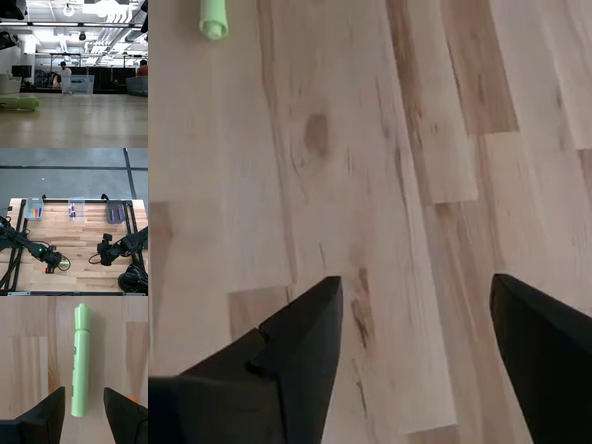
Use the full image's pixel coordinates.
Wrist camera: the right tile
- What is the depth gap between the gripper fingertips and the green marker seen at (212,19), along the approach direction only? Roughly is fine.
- 8 inches.
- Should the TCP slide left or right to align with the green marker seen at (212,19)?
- Left.
